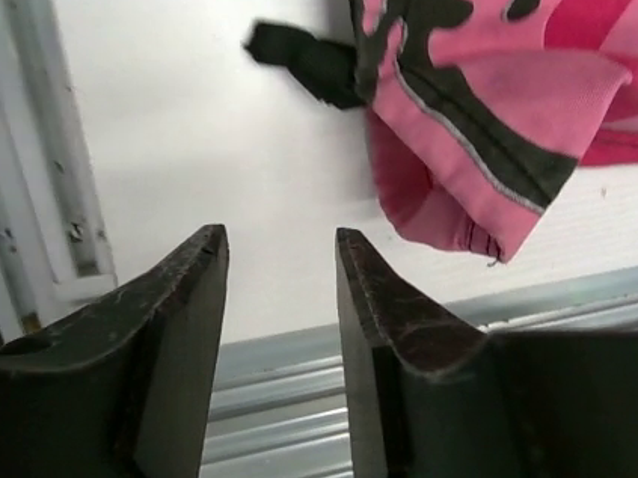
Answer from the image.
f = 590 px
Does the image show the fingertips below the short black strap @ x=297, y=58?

yes

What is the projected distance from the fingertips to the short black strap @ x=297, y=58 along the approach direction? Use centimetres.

8.0 centimetres

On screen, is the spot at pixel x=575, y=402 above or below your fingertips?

below

